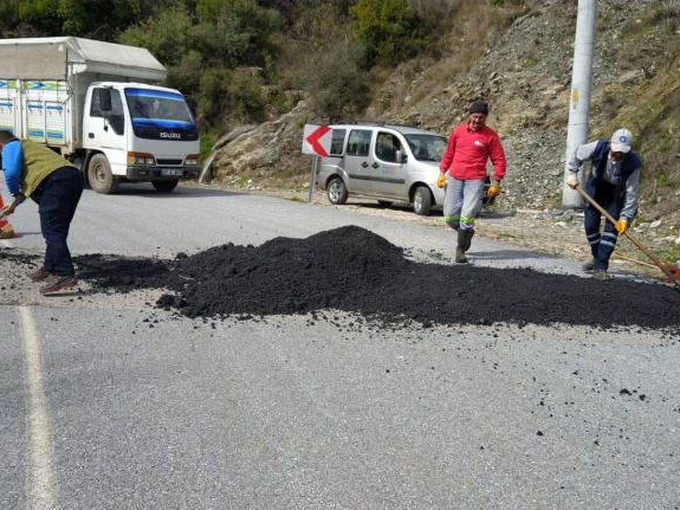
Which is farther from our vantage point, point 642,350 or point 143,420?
point 642,350

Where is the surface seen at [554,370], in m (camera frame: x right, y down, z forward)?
(1.62, 0.87, 5.49)

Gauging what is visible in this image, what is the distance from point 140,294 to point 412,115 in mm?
17185

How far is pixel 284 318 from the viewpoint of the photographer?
6765 mm

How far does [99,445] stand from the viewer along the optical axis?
4012 millimetres

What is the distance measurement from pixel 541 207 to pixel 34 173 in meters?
11.5

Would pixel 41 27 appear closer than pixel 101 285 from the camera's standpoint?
No

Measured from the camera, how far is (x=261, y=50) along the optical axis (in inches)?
1256

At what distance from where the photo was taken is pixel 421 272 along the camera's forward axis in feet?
26.0

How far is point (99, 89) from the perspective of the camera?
16803 millimetres

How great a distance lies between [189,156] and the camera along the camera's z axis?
1731cm

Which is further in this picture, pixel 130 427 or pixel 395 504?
pixel 130 427

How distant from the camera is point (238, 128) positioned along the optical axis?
85.6 feet

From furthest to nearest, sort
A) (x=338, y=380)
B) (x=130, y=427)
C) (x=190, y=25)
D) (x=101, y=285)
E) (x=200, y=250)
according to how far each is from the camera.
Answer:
1. (x=190, y=25)
2. (x=200, y=250)
3. (x=101, y=285)
4. (x=338, y=380)
5. (x=130, y=427)

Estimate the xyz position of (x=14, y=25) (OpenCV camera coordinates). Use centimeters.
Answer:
(-1502, -1060, 3391)

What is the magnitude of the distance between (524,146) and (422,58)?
8791mm

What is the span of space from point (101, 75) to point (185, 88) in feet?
39.7

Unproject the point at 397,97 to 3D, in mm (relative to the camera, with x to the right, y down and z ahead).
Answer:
(2007, -5440, 25227)

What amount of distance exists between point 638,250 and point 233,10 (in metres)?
24.7

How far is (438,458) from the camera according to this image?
13.1 feet

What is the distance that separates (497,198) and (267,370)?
1246 cm

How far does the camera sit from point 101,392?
15.7ft

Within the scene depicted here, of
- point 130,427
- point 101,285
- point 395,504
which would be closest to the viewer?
point 395,504
